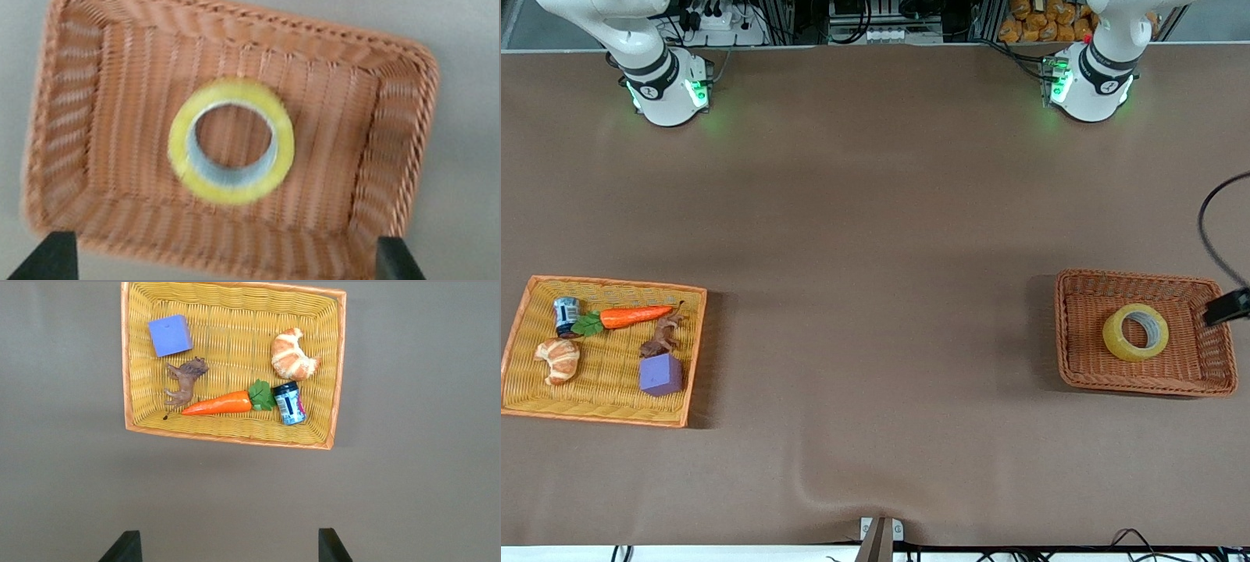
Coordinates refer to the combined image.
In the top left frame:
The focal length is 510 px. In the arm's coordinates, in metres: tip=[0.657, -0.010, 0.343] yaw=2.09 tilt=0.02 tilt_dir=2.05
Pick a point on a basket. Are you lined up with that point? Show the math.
Basket: pixel (71, 94)
Going straight down, the gripper lands at: (242, 104)
Gap right in the picture ≈ -0.159 m
Gap up in the picture ≈ 0.017 m
Picture right, in the arm's axes = (cos(yaw), sin(yaw)) = (cos(2.09), sin(2.09)) = (-0.496, 0.868)
Picture up, in the arm's axes = (-sin(yaw), cos(yaw)) = (-0.868, -0.496)
Move = gap right × picture right + gap up × picture up = -0.159 × (-0.496, 0.868) + 0.017 × (-0.868, -0.496) = (0.064, -0.146) m
Target = tip + move = (0.657, -0.010) + (0.064, -0.146) = (0.721, -0.156) m
Distance to move = √(0.064² + (-0.146)²) = 0.159 m
Lined up (within 0.02 m)? 0.159 ≥ 0.02, so no
